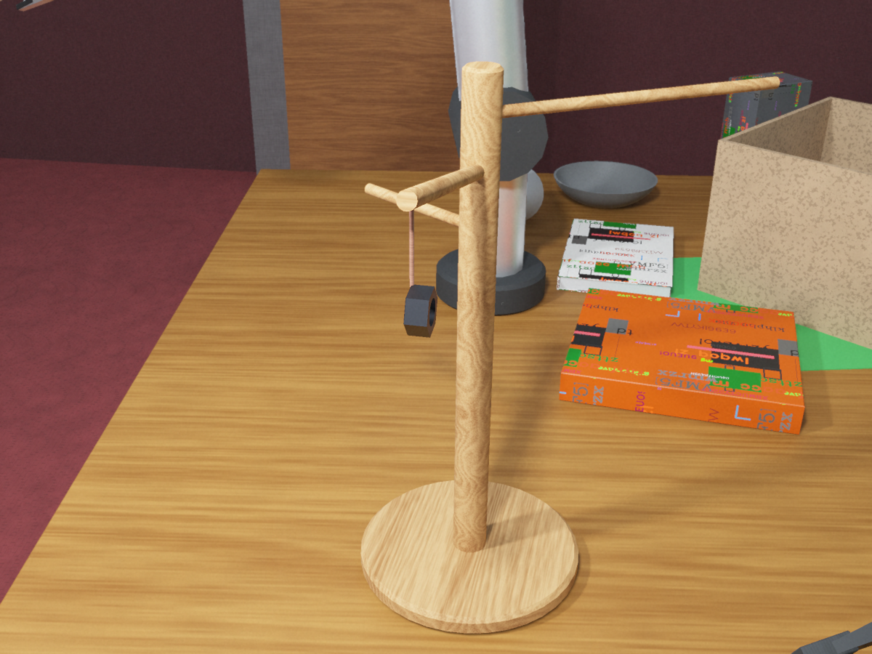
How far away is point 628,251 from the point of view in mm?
1141

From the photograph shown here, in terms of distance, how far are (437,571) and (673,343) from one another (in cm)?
37.0

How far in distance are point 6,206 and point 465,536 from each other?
307.2 cm

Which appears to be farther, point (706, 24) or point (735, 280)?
point (706, 24)

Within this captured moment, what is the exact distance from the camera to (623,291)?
1070 mm

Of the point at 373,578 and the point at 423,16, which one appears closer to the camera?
the point at 373,578

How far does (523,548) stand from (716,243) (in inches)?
19.95

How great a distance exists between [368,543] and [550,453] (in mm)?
193

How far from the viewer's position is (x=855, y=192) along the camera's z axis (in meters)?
0.926

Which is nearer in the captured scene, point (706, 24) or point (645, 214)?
point (645, 214)

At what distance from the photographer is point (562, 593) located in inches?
25.35

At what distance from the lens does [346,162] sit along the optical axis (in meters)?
2.732

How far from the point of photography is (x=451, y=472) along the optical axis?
77.8 centimetres

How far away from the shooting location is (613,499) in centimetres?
74.9

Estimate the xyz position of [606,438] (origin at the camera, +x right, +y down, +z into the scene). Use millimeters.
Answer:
(143, 94, 823)

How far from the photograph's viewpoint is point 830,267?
38.11 inches

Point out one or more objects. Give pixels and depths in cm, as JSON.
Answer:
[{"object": "book", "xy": [618, 258], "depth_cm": 112.2}, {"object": "bowl", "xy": [604, 183], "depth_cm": 138.3}]

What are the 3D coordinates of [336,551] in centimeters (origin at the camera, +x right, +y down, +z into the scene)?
(-7.1, 15.9, 69.3)
